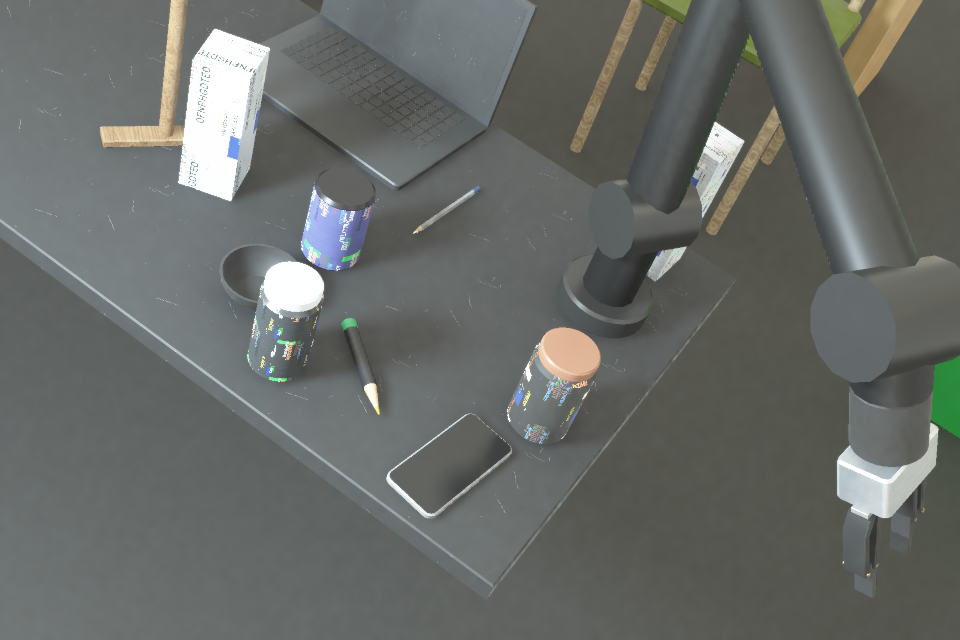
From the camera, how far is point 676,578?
2.06 meters

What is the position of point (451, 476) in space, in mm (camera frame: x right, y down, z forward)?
(-31, 170, 1281)

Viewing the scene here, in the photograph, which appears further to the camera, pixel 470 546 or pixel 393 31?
pixel 393 31

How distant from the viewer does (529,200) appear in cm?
164.9

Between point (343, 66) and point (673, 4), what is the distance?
1.02m

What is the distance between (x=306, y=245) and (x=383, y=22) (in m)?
0.46

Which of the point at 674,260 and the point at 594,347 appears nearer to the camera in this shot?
the point at 594,347

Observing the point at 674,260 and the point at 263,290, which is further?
the point at 674,260

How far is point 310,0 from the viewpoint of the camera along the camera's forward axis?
2.96m

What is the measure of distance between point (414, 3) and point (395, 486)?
0.77m

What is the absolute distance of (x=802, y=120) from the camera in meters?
1.07

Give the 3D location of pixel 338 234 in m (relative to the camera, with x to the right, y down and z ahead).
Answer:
(-0.169, -0.102, 1.404)

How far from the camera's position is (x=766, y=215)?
286.4cm

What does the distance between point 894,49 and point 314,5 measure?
182.3cm

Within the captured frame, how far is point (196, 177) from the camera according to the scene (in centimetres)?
147.1

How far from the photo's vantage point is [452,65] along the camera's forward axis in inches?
67.13

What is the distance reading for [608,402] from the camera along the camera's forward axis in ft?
4.69
